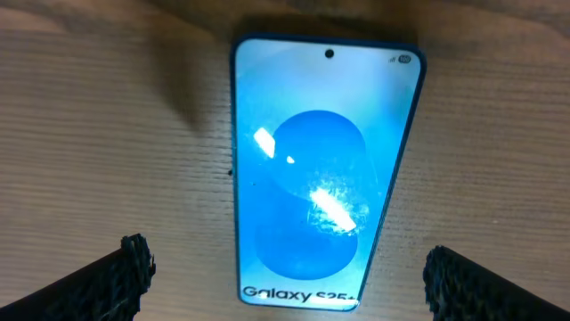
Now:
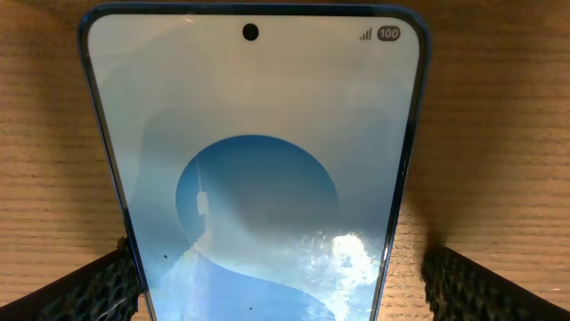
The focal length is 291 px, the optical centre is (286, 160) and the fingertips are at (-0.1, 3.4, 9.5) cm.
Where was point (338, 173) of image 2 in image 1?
[367, 134]
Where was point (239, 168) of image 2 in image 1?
[309, 131]
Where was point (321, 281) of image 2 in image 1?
[349, 204]
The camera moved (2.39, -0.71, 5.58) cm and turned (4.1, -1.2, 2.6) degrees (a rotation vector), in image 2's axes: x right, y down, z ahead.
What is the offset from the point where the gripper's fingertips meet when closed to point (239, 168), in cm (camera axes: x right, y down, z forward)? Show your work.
Same point in image 1: (309, 131)
Lens distortion: small
Without the rotation = (309, 131) rotated by (-4.1, 1.2, -2.6) degrees = (314, 151)
Disparity in x = 314 − 239 = 75 px
Pixels from centre = 314 − 286 = 28 px
Depth = (focal length × move right − pixels from centre × move ahead) / disparity = (291 × 2.39 − 28 × 5.58) / 75 = (695.49 − 156.24) / 75 = 539.25 / 75 = 7.2 cm
Right of the camera = (x − centre x) × depth / focal length = (239 − 286) × 7.2 / 291 = -1.2 cm
Down from the camera = (y − centre y) × depth / focal length = (168 − 160) × 7.2 / 291 = 0.2 cm
Offset = (right, down, depth) − fingertips = (-1.2, 0.2, 7.2) − (-0.1, 3.4, 9.5) = (-1.1, -3.2, -2.3) cm
Is that point where the fingertips would close? no
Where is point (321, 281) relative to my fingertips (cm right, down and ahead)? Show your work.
Same point in image 1: (349, 204)
Lens distortion: small
Without the rotation = (349, 204) rotated by (-4.1, 1.2, -2.6) degrees = (359, 223)
Disparity in y = 223 − 281 = -58 px
Pixels from centre = 223 − 160 = 63 px
Depth = (focal length × move down − pixels from centre × move ahead) / disparity = (291 × (-0.71) − 63 × 5.58) / (-58) = (-206.61 − 351.54) / (-58) = -558.15 / (-58) = 9.6 cm
Right of the camera = (x − centre x) × depth / focal length = (321 − 286) × 9.6 / 291 = 1.2 cm
Down from the camera = (y − centre y) × depth / focal length = (281 − 160) × 9.6 / 291 = 4.0 cm
Offset = (right, down, depth) − fingertips = (1.2, 4.0, 9.6) − (-0.1, 3.4, 9.5) = (1.3, 0.6, 0.1) cm
Is that point where the fingertips would close? yes
